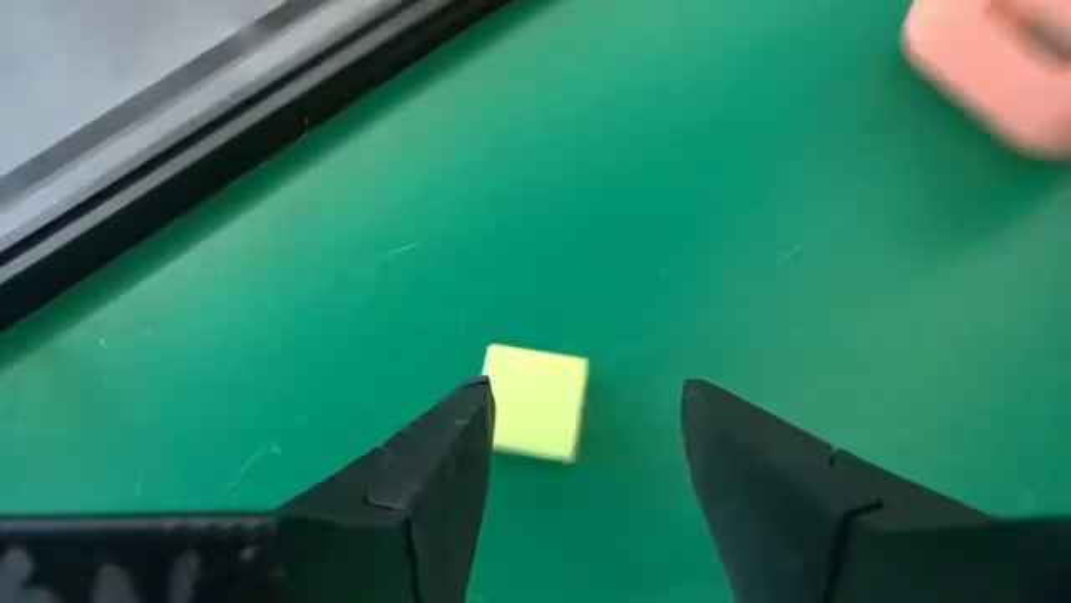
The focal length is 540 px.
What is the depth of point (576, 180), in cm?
20.8
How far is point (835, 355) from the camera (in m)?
0.184
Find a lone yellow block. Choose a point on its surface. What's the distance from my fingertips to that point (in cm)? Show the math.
Where the fingertips would meet: at (590, 401), depth ≈ 11.0 cm
Lone yellow block: at (536, 402), depth ≈ 15.6 cm
Forward = object depth − fingertip depth = 15.6 − 11.0 = 4.6 cm
Right of the fingertips ≈ -1.1 cm
Down from the fingertips ≈ 0.9 cm
Straight-line distance = √(forward² + right² + down²) = √(4.6² + (-1.1)² + 0.9²) = 4.8 cm
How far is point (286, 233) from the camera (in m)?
0.211
